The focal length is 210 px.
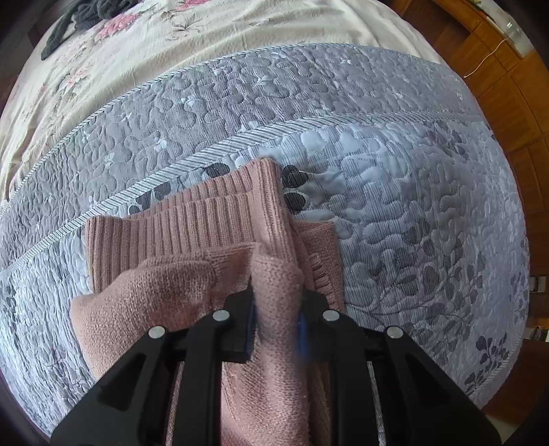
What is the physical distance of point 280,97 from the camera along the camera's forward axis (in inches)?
7.66

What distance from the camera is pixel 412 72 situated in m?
0.22

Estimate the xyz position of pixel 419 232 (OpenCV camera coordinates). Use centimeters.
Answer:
(13.9, 0.6, 17.1)

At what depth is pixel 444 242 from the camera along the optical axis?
17.3 centimetres

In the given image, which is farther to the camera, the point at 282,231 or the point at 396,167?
the point at 396,167

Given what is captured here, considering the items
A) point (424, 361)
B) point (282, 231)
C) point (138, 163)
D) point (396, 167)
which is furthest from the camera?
point (138, 163)

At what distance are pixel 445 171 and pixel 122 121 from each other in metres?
0.41

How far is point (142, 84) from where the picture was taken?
0.20 meters

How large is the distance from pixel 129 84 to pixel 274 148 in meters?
0.26

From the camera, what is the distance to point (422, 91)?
0.21m

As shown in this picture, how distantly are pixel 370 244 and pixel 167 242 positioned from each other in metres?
0.18

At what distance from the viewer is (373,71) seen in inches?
8.44

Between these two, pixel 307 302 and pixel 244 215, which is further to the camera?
pixel 244 215

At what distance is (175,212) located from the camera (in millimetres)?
166

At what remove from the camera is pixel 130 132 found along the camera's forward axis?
20.0 centimetres

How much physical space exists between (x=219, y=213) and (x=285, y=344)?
0.337ft

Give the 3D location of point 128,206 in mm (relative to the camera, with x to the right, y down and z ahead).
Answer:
(-167, -22, 196)

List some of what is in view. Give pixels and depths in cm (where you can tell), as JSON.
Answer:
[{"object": "grey quilted bedspread", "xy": [412, 212], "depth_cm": 17.1}, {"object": "pink knitted sweater", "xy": [191, 246]}, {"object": "cream floral sheet", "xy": [120, 61]}]
